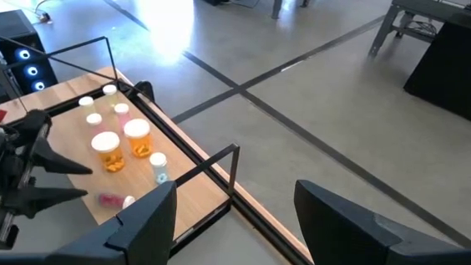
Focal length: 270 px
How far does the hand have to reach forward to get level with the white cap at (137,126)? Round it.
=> Close to 15 inches.
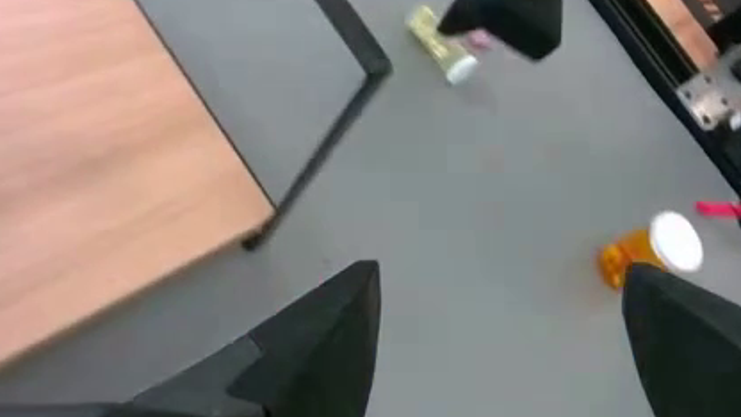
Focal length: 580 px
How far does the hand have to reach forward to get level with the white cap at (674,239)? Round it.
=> Close to 11 inches.
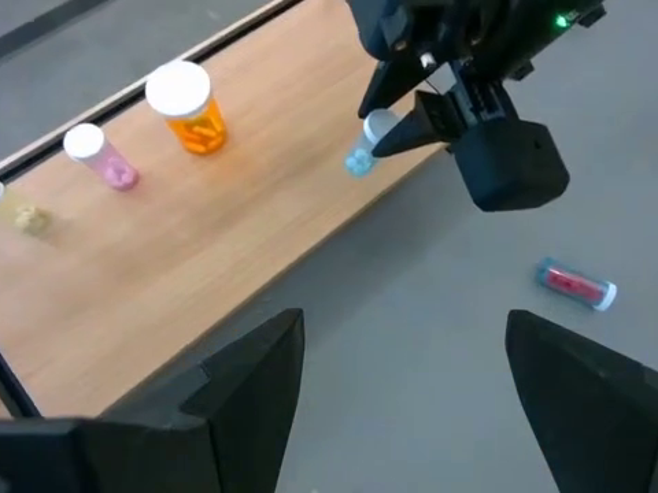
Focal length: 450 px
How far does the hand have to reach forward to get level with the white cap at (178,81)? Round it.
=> Close to 9 inches.
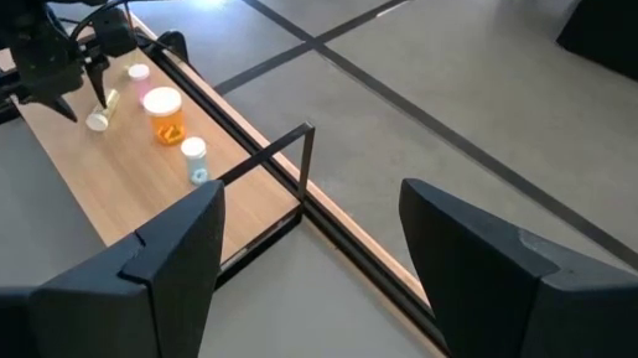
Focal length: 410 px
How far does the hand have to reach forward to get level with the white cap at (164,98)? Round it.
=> Close to 15 inches.
